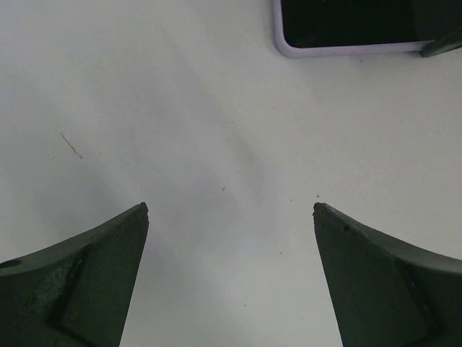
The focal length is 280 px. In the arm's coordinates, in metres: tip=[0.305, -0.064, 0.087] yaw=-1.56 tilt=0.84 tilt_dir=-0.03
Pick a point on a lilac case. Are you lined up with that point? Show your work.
Lilac case: at (289, 50)
Going straight down, the gripper lands at: (227, 193)
Error right in the picture ≈ 0.050 m
Error up in the picture ≈ 0.110 m
Picture right, in the arm's axes = (cos(yaw), sin(yaw)) = (cos(-1.56), sin(-1.56)) = (0.011, -1.000)
Picture up, in the arm's axes = (-sin(yaw), cos(yaw)) = (1.000, 0.011)
Move = error right × picture right + error up × picture up = 0.050 × (0.011, -1.000) + 0.110 × (1.000, 0.011) = (0.111, -0.049) m
Goal = tip + move = (0.305, -0.064) + (0.111, -0.049) = (0.416, -0.113) m
Distance to move = √(0.111² + (-0.049)²) = 0.121 m
Lined up (within 0.02 m)? 0.121 ≥ 0.02, so no
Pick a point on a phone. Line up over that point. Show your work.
Phone: at (312, 28)
Going straight down, the gripper lands at: (227, 193)
Error right in the picture ≈ 0.067 m
Error up in the picture ≈ 0.128 m
Picture right, in the arm's axes = (cos(yaw), sin(yaw)) = (cos(-1.56), sin(-1.56)) = (0.011, -1.000)
Picture up, in the arm's axes = (-sin(yaw), cos(yaw)) = (1.000, 0.011)
Move = error right × picture right + error up × picture up = 0.067 × (0.011, -1.000) + 0.128 × (1.000, 0.011) = (0.129, -0.066) m
Goal = tip + move = (0.305, -0.064) + (0.129, -0.066) = (0.434, -0.130) m
Distance to move = √(0.129² + (-0.066)²) = 0.145 m
Lined up before the move (within 0.02 m)? 0.145 ≥ 0.02, so no
